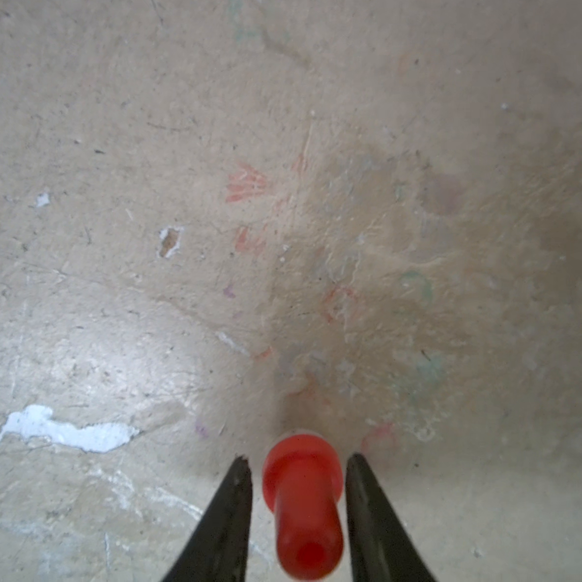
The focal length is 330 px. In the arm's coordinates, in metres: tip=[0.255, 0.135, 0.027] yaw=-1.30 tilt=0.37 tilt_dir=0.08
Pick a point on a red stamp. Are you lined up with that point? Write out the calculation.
Red stamp: at (301, 482)
Going straight down, the gripper lands at: (299, 474)
Error right in the picture: about 0.001 m
Error up in the picture: about -0.001 m
Picture right, in the arm's axes = (cos(yaw), sin(yaw)) = (cos(-1.30), sin(-1.30)) = (0.267, -0.964)
Picture up, in the arm's axes = (-sin(yaw), cos(yaw)) = (0.964, 0.267)
Move = error right * picture right + error up * picture up = 0.001 * (0.267, -0.964) + (-0.001) * (0.964, 0.267) = (-0.001, -0.001) m
Target = tip + move = (0.255, 0.135) + (-0.001, -0.001) = (0.254, 0.134) m
Distance to move = sqrt((-0.001)^2 + (-0.001)^2) = 0.001 m
Lined up (within 0.02 m)? 0.001 < 0.02, so yes
